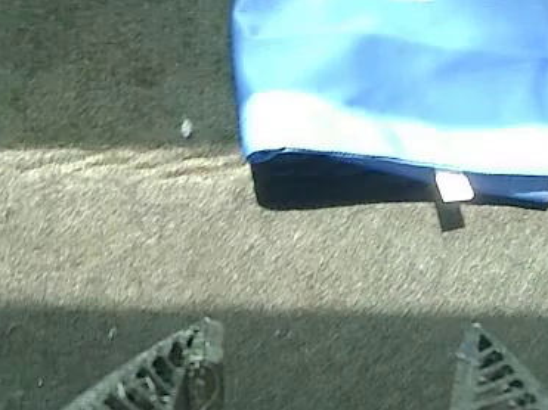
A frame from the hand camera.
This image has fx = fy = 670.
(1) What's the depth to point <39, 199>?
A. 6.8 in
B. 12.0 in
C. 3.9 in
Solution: B
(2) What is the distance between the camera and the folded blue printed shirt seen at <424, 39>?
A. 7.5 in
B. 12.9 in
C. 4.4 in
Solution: B
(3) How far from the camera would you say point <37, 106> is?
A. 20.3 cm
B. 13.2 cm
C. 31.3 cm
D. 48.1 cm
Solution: C
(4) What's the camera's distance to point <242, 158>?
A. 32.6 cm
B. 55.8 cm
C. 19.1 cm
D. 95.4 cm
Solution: A
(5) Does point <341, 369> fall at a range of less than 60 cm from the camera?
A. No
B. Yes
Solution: B
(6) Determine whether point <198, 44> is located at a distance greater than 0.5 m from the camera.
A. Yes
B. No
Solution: B
